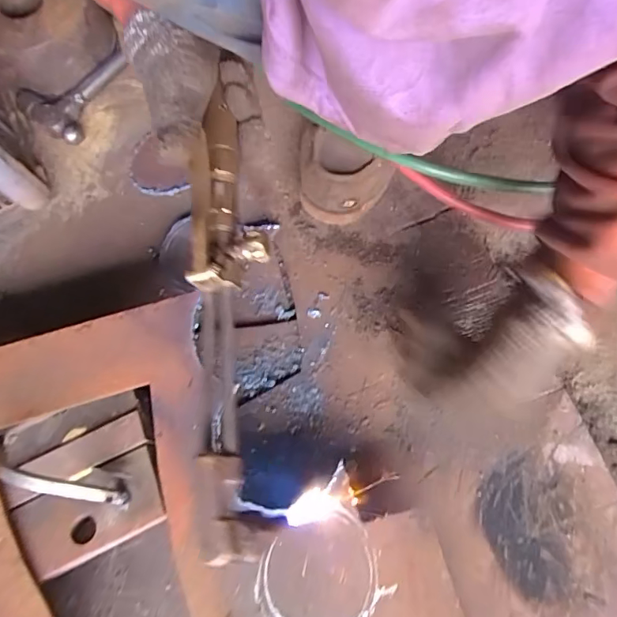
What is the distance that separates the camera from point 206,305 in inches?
18.41

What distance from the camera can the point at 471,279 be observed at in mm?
499

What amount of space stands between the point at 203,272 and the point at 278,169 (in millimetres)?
292

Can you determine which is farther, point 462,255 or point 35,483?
point 462,255

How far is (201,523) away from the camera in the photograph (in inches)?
16.13

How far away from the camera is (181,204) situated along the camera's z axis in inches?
22.58

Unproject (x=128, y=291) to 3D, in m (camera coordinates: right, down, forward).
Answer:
(-0.198, -0.022, 0.548)

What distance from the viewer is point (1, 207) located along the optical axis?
0.56m

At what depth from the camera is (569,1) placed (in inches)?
6.54

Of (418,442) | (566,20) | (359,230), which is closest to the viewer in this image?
(566,20)

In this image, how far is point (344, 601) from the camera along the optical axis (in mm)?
390

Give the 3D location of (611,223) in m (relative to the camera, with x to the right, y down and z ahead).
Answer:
(0.210, -0.059, 0.315)

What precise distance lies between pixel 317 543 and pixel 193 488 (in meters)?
0.11

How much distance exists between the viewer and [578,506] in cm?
42.8

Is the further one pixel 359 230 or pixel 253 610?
pixel 359 230

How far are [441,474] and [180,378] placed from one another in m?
0.25

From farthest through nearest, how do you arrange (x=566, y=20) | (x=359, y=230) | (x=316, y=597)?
1. (x=359, y=230)
2. (x=316, y=597)
3. (x=566, y=20)

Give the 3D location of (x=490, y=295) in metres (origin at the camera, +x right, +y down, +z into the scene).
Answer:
(0.191, -0.015, 0.493)

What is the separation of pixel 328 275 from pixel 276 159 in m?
0.16

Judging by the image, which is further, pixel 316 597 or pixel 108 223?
pixel 108 223

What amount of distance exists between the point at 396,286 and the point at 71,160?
429mm

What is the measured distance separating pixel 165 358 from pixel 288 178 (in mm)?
249

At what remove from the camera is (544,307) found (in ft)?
1.12
